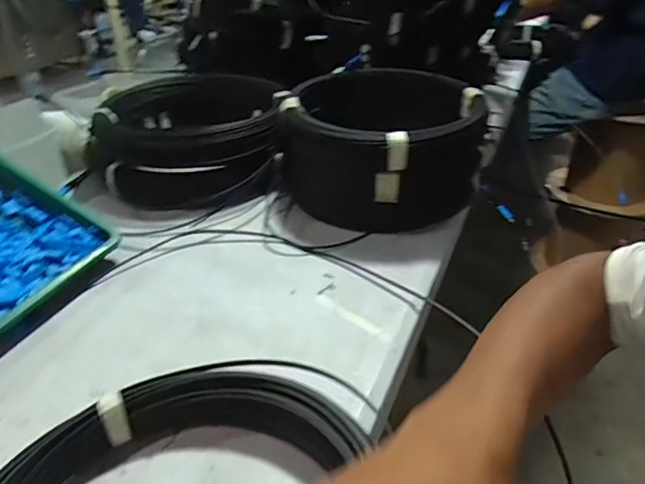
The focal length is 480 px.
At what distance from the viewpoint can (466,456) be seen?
0.22 m

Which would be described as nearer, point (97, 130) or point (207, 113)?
point (97, 130)

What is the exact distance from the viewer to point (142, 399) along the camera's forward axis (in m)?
0.36

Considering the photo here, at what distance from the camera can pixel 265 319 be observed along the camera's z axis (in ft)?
1.56

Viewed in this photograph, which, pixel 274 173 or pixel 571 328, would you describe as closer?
pixel 571 328

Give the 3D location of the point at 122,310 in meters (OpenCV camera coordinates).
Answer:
(-0.204, 0.070, 0.488)

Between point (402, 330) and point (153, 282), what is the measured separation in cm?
27.0

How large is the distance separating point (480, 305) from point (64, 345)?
55.56 inches

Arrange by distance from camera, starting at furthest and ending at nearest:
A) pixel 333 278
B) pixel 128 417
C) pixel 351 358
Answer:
pixel 333 278
pixel 351 358
pixel 128 417

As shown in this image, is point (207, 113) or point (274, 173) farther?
point (207, 113)

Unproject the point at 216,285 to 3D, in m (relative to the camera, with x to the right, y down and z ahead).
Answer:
(-0.115, 0.047, 0.517)

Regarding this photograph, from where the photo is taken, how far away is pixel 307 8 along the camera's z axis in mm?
805

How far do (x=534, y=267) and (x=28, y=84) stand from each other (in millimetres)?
1785

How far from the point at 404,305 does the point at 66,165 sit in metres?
0.55

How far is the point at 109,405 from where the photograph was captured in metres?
0.35

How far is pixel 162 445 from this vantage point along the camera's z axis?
36.3 centimetres

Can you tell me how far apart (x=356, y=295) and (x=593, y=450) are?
94.8 cm

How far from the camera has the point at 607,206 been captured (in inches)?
58.08

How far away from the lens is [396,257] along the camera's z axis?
0.56 m

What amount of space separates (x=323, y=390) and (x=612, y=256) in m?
0.23

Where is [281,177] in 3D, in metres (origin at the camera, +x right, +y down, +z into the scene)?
(-0.061, -0.097, 0.721)

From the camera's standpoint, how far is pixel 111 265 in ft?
1.85

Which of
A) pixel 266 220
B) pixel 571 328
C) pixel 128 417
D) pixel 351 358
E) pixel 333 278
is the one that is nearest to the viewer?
pixel 571 328
